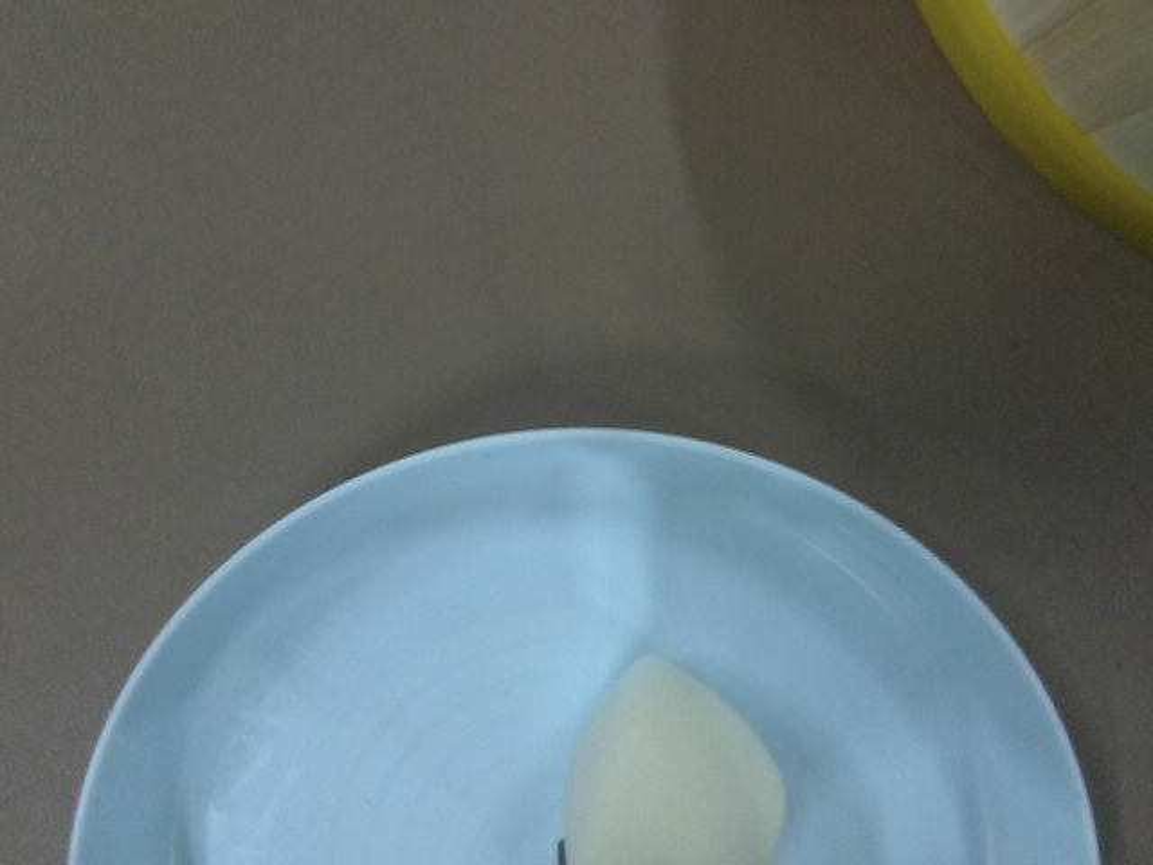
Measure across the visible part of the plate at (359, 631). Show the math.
True size ≈ 15.6 cm
Edges: (152, 646), (1016, 646)
Size in pixels = 1016 - 152 = 864 px
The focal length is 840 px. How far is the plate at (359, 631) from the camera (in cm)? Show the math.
Distance = focal length × true size / size in pixels = 840 × 15.6 / 864 = 15.2 cm
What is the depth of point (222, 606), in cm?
15.3
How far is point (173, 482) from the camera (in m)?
0.168
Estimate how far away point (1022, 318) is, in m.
0.164
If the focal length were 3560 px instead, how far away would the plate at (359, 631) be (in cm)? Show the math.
Distance = focal length × true size / size in pixels = 3560 × 15.6 / 864 = 64.3 cm
